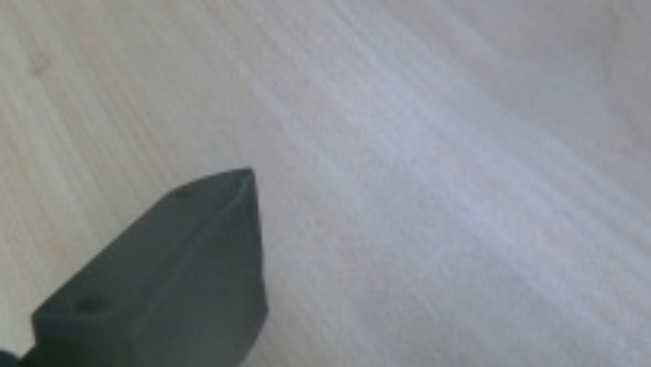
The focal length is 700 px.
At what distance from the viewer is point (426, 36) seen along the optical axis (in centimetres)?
15.0

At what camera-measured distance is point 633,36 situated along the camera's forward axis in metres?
0.135

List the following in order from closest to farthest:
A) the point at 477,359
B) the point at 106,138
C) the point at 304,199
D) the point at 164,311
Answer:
1. the point at 164,311
2. the point at 477,359
3. the point at 304,199
4. the point at 106,138

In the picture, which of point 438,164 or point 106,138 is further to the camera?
point 106,138

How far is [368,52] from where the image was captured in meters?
0.153

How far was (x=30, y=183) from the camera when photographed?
16.3 centimetres

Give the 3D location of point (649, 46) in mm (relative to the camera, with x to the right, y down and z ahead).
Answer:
(67, -28, 133)

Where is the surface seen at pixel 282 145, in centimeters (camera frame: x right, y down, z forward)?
(-0.8, -0.8, 14.8)

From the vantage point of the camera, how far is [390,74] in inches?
5.84

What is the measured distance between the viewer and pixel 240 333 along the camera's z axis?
0.095 m

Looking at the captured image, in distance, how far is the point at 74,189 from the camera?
0.159 meters

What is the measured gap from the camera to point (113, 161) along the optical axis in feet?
0.523

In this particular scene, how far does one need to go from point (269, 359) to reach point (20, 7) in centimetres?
11.9

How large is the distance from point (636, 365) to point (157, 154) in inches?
4.12

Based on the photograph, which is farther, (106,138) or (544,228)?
(106,138)

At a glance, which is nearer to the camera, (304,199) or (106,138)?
(304,199)

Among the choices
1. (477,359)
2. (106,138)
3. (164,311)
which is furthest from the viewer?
(106,138)

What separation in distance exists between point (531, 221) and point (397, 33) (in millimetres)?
54

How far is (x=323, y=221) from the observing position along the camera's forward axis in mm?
137

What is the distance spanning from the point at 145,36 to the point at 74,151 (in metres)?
0.032

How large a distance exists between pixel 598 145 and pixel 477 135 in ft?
0.078

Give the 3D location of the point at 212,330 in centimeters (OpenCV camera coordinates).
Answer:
(-1.2, 1.7, 8.5)

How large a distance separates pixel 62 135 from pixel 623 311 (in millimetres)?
125
